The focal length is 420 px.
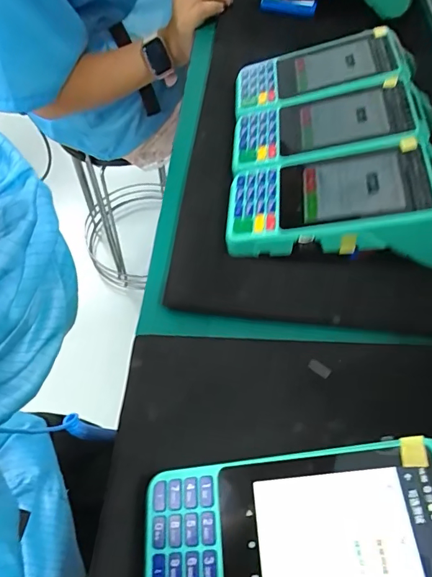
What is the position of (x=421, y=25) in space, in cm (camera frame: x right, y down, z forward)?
(21.9, -28.0, 45.4)

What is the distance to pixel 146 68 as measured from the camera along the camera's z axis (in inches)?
23.03

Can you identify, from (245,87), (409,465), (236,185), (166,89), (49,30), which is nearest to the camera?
(409,465)

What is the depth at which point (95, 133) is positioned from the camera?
701mm

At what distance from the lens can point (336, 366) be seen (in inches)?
10.82

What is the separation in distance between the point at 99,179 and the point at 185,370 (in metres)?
0.721

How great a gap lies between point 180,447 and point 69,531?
0.452ft

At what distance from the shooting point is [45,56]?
0.514 meters

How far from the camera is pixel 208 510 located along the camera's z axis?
8.11 inches

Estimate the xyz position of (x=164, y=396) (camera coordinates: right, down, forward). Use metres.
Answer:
(-0.033, 0.068, 0.267)

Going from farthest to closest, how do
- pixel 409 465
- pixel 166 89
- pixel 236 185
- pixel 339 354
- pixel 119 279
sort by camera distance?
pixel 119 279
pixel 166 89
pixel 236 185
pixel 339 354
pixel 409 465

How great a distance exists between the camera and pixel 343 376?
272 mm

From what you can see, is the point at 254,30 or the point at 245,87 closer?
the point at 245,87

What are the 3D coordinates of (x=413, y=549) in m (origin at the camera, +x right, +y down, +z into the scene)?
(0.081, 0.108, 0.176)

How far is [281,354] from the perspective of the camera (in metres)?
0.280

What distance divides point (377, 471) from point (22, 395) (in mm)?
175

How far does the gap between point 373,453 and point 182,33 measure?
544mm

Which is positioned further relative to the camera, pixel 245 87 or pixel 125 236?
pixel 125 236

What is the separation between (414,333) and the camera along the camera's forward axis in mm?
290

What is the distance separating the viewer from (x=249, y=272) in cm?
31.0

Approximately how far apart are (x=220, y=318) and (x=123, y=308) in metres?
0.961

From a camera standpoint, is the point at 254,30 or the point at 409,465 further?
the point at 254,30

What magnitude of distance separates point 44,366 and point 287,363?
0.482 feet
